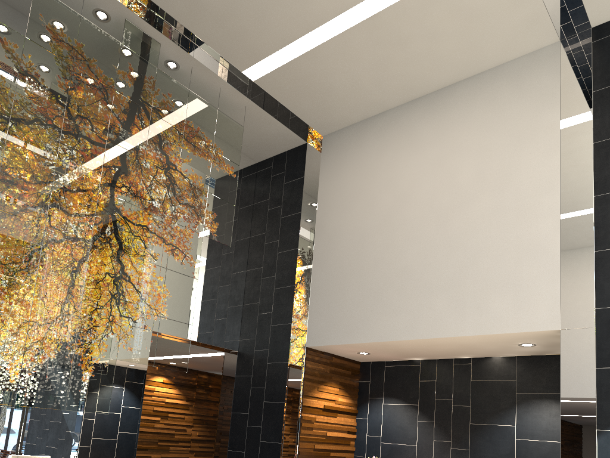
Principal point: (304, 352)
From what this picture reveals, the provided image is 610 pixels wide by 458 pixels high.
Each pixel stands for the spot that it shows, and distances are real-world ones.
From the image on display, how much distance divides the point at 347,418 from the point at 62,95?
17.4 feet

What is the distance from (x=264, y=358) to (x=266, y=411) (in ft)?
2.53

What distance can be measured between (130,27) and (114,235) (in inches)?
93.1

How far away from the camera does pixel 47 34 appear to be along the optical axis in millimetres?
4960

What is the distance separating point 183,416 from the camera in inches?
417

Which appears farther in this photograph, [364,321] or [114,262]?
[364,321]

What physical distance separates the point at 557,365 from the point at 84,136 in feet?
19.1

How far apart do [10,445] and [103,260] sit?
2.17 meters

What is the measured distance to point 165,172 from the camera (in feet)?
19.4

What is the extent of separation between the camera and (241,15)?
17.9ft

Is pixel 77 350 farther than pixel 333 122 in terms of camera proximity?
No

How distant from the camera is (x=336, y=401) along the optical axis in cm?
747

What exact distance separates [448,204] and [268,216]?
10.0ft

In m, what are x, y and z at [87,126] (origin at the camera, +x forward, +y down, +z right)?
(5.22, -2.29, -2.21)

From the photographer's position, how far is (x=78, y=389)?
5.03 m

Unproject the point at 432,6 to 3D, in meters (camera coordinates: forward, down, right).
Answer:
(5.16, -3.47, 1.28)

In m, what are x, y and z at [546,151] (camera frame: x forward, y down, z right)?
(5.33, -2.08, 2.51)

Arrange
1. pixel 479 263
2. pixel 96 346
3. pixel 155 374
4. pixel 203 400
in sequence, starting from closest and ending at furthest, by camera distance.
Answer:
pixel 96 346, pixel 479 263, pixel 155 374, pixel 203 400

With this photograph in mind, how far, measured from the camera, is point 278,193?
793cm

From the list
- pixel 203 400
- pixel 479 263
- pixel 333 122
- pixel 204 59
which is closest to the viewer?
pixel 479 263

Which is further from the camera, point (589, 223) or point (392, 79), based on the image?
point (392, 79)

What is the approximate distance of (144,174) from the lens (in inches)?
225

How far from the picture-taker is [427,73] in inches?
240
